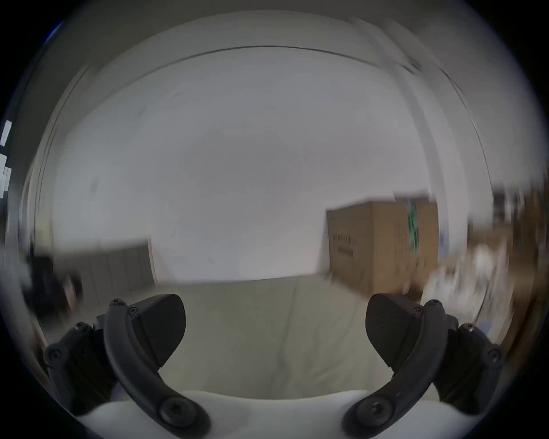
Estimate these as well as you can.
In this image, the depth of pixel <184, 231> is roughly 119.4 centimeters.
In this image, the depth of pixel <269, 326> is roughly 55.6 centimeters.
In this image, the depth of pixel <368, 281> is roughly 67.0 centimeters.
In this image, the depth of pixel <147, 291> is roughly 88.9 centimeters.
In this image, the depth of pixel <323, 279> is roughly 103.9 centimeters.
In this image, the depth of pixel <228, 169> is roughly 122.9 centimeters.
